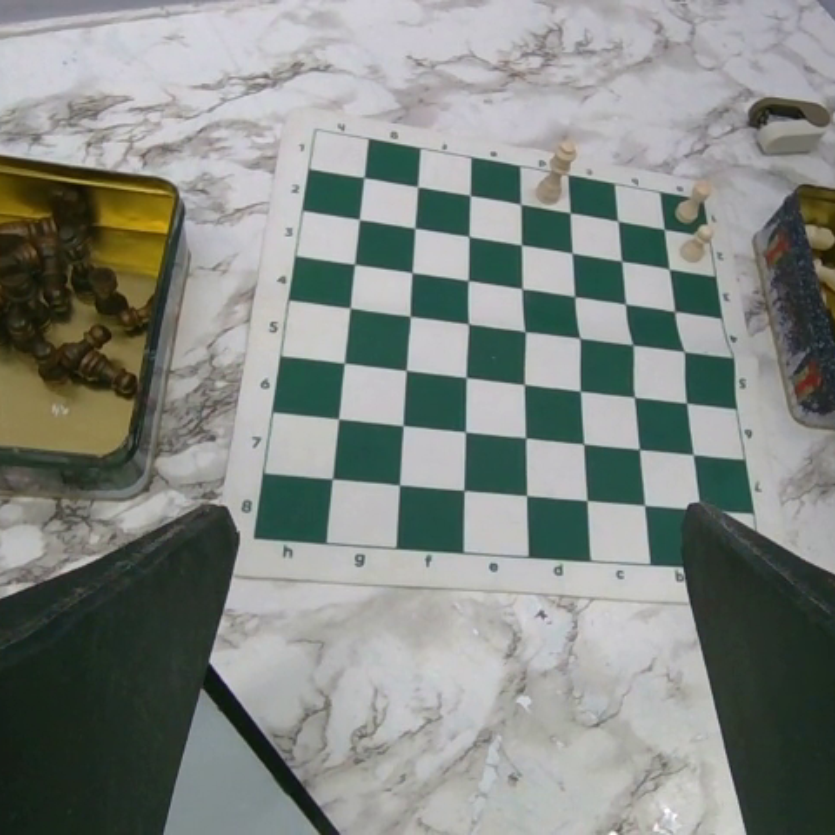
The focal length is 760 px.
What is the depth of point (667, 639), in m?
0.424
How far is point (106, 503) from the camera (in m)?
0.382
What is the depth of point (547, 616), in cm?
41.3
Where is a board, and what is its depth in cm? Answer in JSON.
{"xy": [498, 390], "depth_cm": 46.6}
